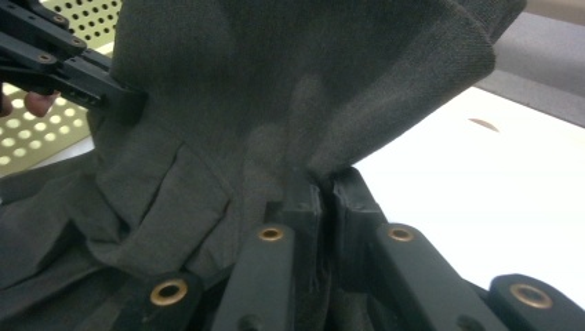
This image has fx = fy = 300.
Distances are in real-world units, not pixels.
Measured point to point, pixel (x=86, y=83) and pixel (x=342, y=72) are 6.0 in apart.
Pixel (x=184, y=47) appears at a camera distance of 5.7 in.
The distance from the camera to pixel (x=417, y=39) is 3.1 in.
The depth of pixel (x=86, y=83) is 6.6 in.
